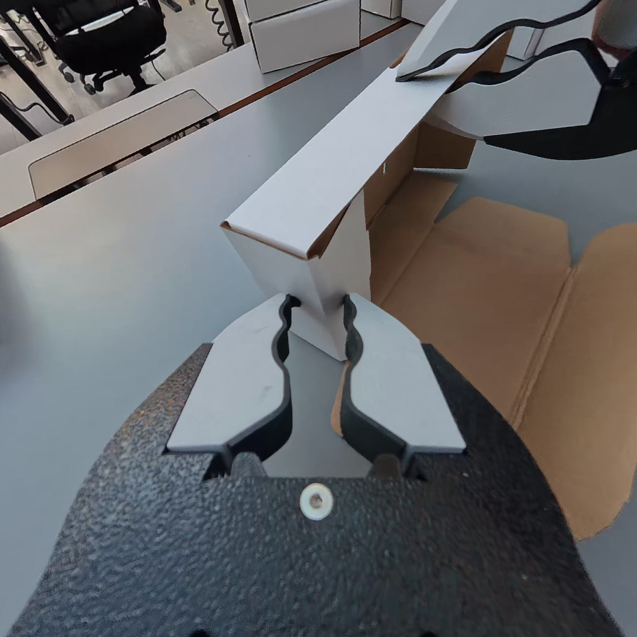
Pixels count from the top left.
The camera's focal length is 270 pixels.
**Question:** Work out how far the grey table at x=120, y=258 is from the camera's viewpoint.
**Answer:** Around 26.6 cm.

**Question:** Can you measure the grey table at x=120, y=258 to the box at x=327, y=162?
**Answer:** Around 24.7 cm.

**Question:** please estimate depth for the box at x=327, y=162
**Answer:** Around 12.3 cm.

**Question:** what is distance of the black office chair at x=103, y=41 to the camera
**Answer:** Around 128.7 cm.

